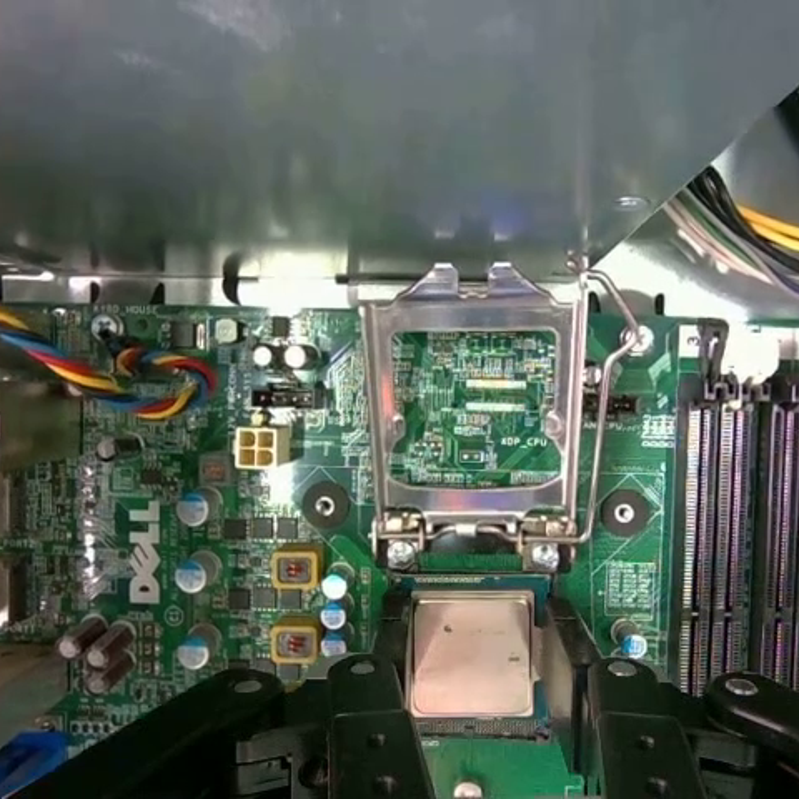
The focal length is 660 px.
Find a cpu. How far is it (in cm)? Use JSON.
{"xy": [471, 653], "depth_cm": 15.9}
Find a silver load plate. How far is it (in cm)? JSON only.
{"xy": [471, 501], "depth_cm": 16.2}
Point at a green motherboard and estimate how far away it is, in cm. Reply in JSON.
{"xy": [153, 501], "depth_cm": 16.8}
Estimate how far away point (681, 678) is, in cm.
16.5
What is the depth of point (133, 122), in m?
0.069
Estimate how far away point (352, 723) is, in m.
0.090
